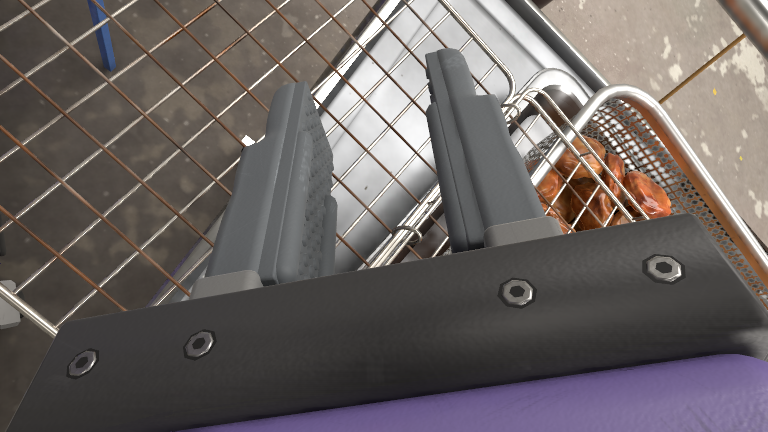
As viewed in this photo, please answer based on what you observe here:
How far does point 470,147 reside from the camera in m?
0.101

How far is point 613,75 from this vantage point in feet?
5.768

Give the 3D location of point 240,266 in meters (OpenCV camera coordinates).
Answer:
(-0.026, 0.009, 0.090)

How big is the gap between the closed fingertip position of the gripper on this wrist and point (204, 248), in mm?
168

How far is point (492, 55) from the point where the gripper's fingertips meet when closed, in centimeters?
15.4

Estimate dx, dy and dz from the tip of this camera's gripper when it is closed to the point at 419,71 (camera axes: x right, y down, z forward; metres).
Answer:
(0.029, -0.075, 0.216)

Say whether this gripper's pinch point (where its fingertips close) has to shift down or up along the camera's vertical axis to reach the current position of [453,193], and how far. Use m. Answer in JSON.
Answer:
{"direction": "down", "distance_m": 0.029}

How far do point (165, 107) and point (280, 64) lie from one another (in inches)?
39.58

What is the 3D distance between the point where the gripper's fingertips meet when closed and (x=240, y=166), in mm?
51

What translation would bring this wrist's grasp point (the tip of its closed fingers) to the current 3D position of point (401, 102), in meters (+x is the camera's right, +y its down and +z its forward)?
(0.015, -0.050, 0.206)

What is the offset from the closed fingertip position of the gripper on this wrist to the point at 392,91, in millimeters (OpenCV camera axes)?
(9, -57, 204)

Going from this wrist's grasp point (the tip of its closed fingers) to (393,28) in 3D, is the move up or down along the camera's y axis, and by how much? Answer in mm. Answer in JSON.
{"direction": "up", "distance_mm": 106}

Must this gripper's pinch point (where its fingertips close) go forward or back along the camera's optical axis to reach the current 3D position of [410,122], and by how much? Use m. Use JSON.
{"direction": "forward", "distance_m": 0.207}

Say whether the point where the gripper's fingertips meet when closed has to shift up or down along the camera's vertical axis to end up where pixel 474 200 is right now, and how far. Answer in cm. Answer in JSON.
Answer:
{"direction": "down", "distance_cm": 3.0}

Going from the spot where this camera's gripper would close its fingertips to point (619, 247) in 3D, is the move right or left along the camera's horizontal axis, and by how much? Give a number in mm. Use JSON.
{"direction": "right", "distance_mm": 33}

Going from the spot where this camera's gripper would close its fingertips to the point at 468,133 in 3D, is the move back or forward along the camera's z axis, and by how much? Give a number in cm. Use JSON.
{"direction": "back", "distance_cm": 4.5}

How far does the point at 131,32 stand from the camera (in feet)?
3.613

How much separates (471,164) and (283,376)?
0.183 ft

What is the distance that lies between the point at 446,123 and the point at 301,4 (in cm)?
131.2

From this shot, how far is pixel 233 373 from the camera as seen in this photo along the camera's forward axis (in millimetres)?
62
